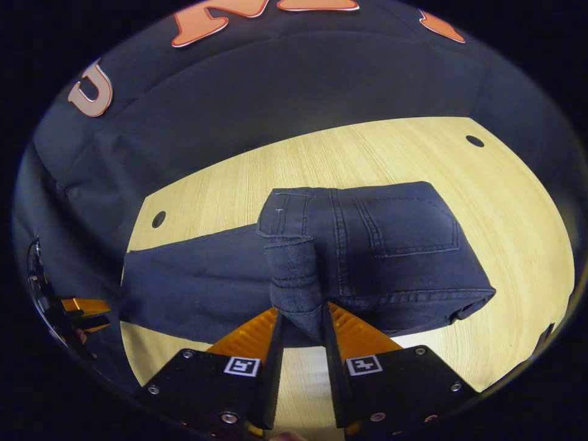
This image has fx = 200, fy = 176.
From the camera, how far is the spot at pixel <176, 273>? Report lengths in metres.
0.259
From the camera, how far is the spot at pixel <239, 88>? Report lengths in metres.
0.307
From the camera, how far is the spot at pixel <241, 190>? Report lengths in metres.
0.350
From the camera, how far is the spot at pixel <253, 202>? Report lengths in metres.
0.322
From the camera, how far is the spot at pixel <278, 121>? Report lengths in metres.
0.393
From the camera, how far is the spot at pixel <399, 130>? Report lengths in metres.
0.352
